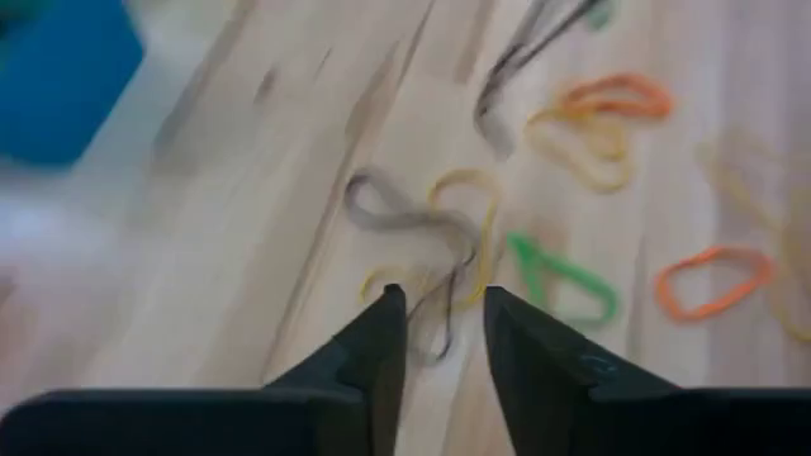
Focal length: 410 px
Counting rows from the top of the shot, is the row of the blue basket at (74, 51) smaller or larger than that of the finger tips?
smaller
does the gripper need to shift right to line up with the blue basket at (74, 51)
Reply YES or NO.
NO
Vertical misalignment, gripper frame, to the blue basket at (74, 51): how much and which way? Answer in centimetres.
up 7.2 centimetres
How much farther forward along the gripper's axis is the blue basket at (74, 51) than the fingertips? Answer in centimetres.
13.8 centimetres
